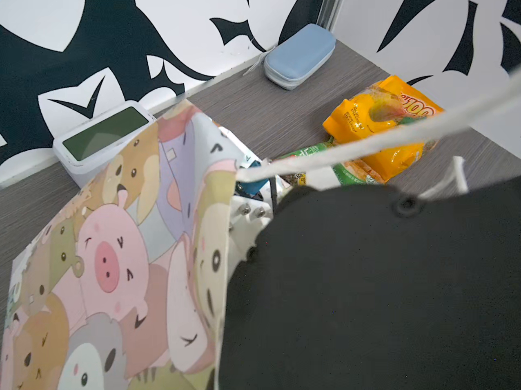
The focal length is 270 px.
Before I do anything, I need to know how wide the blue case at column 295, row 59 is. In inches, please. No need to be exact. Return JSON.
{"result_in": 3}
